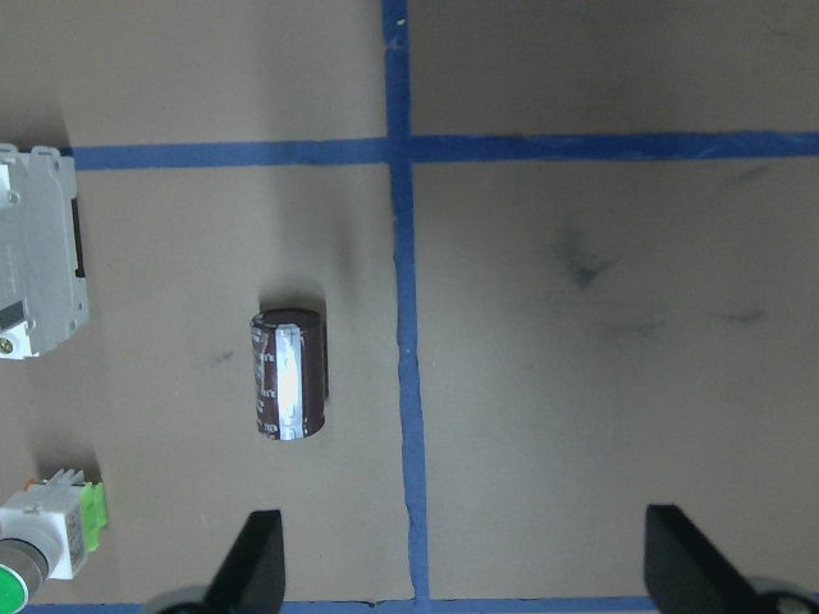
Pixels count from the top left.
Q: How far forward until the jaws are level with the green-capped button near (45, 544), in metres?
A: 0.091 m
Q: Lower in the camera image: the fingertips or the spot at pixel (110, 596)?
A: the spot at pixel (110, 596)
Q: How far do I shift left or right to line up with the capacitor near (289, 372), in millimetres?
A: left: 62 mm
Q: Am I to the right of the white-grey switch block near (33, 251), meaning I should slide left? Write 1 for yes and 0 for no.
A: 1
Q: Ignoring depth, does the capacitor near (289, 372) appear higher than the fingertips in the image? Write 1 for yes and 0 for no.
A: 1
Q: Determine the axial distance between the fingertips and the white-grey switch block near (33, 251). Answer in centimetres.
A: 7.1 cm
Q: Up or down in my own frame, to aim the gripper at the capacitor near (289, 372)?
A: up
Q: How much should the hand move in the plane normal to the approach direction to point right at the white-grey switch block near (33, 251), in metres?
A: left: 0.156 m; up: 0.072 m
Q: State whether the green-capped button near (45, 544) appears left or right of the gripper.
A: left
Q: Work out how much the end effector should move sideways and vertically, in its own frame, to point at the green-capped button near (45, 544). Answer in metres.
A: left: 0.173 m; down: 0.055 m
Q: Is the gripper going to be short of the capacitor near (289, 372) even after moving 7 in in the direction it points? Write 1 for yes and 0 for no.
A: 0
